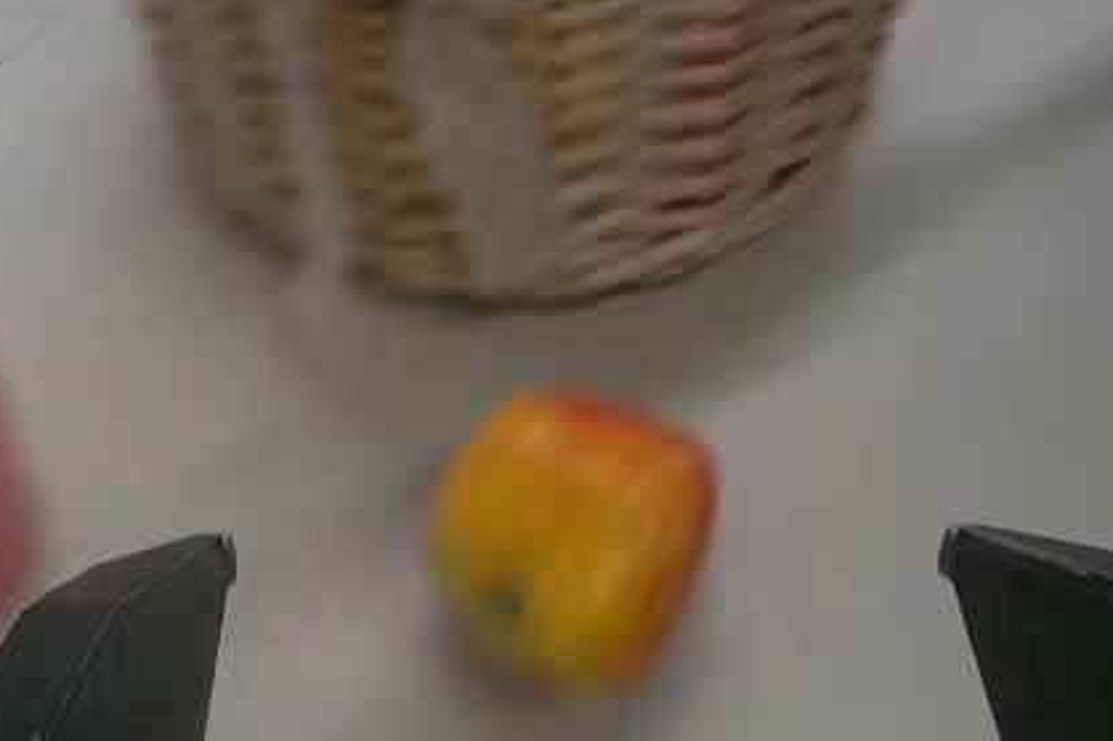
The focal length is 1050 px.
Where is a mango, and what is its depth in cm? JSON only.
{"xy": [572, 535], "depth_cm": 17.5}
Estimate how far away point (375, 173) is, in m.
0.222
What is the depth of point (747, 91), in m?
0.205
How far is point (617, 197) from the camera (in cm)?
21.0
